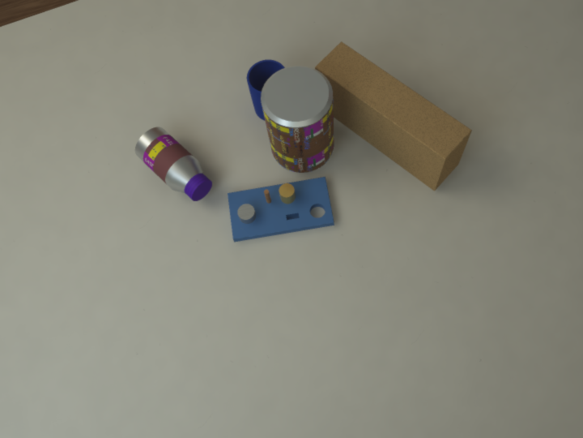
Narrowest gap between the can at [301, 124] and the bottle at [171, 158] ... 3.1 in
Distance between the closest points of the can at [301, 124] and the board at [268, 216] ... 0.4 in
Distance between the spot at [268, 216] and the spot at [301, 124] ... 4.8 in
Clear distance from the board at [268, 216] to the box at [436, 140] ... 2.7 in
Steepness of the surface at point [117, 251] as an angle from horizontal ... 0 degrees
